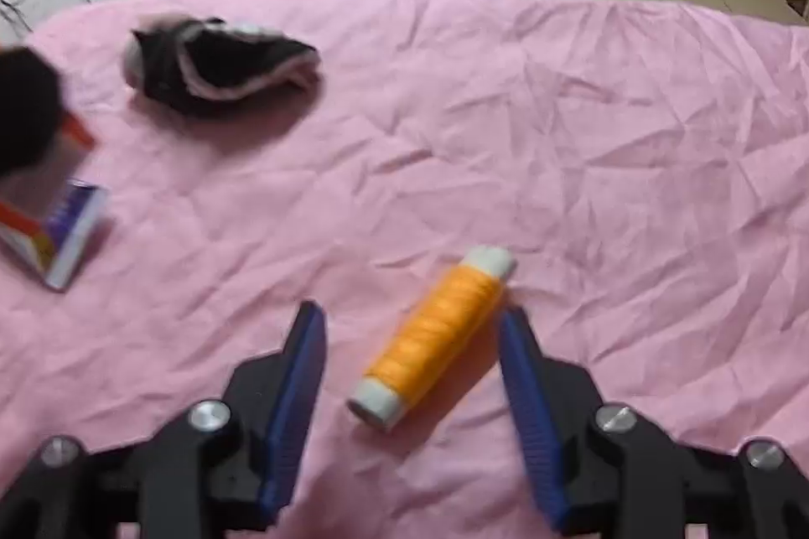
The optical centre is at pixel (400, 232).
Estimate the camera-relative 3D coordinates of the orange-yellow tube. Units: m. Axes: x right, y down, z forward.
(0.010, 0.029, 0.125)
